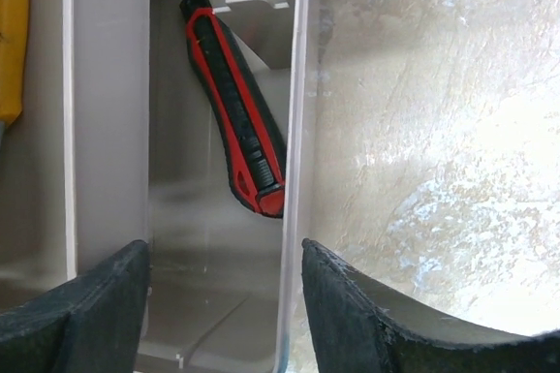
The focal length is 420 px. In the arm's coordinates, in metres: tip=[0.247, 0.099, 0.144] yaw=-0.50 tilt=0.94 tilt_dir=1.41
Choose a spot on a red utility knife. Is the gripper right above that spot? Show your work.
Red utility knife: pixel (243, 115)
Where the gripper would land: (310, 229)
Offset right in the picture ~ -0.034 m
Offset up in the picture ~ 0.070 m
Picture right, in the arm's axes = (cos(yaw), sin(yaw)) = (cos(-0.50), sin(-0.50)) = (0.878, -0.479)
Picture up, in the arm's axes = (-sin(yaw), cos(yaw)) = (0.479, 0.878)
Move = offset right * picture right + offset up * picture up = -0.034 * (0.878, -0.479) + 0.070 * (0.479, 0.878) = (0.004, 0.078) m
New position = tip + move = (0.247, 0.099) + (0.004, 0.078) = (0.251, 0.177) m
Length of the move = sqrt(0.004**2 + 0.078**2) = 0.078 m
Lined up (within 0.02 m)? 0.078 >= 0.02, so no
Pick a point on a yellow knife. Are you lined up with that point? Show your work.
Yellow knife: pixel (6, 39)
Where the gripper would land: (310, 229)
Offset right in the picture ~ -0.089 m
Offset up in the picture ~ 0.084 m
Picture right, in the arm's axes = (cos(yaw), sin(yaw)) = (cos(-0.50), sin(-0.50)) = (0.878, -0.479)
Picture up, in the arm's axes = (-sin(yaw), cos(yaw)) = (0.479, 0.878)
Move = offset right * picture right + offset up * picture up = -0.089 * (0.878, -0.479) + 0.084 * (0.479, 0.878) = (-0.038, 0.116) m
New position = tip + move = (0.247, 0.099) + (-0.038, 0.116) = (0.209, 0.215) m
Length of the move = sqrt((-0.038)**2 + 0.116**2) = 0.122 m
Lined up (within 0.02 m)? 0.122 >= 0.02, so no
